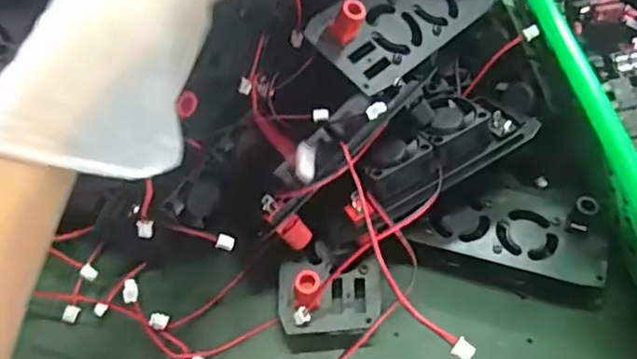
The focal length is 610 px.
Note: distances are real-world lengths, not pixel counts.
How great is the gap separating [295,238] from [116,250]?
4.71 inches

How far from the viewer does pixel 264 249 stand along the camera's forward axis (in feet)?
1.23

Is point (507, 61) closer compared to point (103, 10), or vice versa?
point (103, 10)

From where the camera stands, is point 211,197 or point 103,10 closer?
point 103,10

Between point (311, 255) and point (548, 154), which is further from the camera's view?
point (548, 154)

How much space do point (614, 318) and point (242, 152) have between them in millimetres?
245

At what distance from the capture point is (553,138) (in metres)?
0.40

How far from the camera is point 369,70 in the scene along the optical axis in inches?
13.56

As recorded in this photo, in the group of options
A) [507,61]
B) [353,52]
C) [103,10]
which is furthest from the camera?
[507,61]

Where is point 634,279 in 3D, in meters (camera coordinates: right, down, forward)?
(0.193, 0.061, 0.357)

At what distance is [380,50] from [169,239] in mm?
171

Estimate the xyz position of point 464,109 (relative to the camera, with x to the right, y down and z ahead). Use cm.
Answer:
(9.0, -4.3, 36.5)

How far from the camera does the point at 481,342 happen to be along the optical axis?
1.148 feet

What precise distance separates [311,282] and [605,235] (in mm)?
184

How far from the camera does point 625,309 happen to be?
355mm

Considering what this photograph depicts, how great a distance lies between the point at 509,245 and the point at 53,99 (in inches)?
10.14

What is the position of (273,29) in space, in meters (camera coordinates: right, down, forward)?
(-0.025, -0.088, 0.359)

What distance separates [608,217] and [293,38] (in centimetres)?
22.4

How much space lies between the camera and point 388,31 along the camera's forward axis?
360mm

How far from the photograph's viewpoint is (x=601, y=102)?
324 mm

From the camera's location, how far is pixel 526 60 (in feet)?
1.24

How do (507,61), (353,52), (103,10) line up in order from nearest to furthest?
(103,10) → (353,52) → (507,61)

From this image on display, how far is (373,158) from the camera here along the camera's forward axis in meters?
0.35
